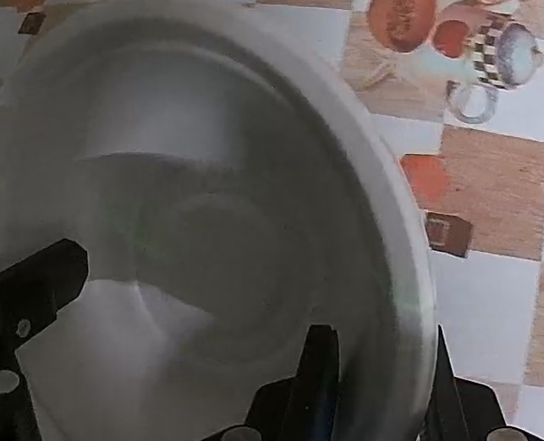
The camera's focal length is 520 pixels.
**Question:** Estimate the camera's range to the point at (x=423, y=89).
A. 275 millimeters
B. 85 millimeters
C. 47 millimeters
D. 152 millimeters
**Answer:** A.

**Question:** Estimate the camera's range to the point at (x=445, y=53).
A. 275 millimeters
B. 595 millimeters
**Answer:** A.

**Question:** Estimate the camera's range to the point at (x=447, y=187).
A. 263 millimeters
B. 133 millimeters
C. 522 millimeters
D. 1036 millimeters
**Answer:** A.

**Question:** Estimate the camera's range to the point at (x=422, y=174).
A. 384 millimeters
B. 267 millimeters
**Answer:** B.

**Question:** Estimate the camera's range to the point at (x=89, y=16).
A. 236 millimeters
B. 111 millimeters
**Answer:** B.

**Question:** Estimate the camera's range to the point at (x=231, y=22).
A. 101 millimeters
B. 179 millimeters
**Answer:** A.

